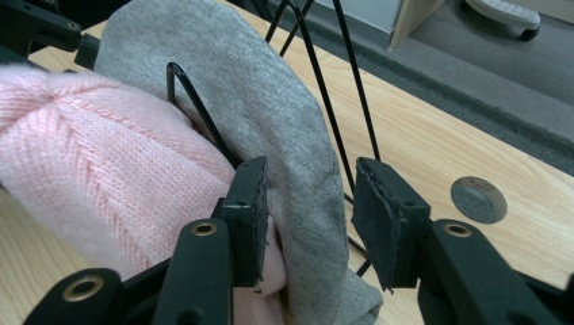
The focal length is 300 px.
For my depth test, please say which of the point at [523, 140] and the point at [302, 104] is the farther object.
Answer: the point at [523, 140]
If I drew a straight line from the point at [345, 56] to the point at [175, 164], how long would it be? Roughly is fine.
Answer: 137 cm
I'd like the distance from the camera to the point at [175, 164]. Roughly is fine.
Answer: 9 cm
If I'm looking through this camera, how far away is the point at [469, 98]? Roughly is fine.
Answer: 117 cm
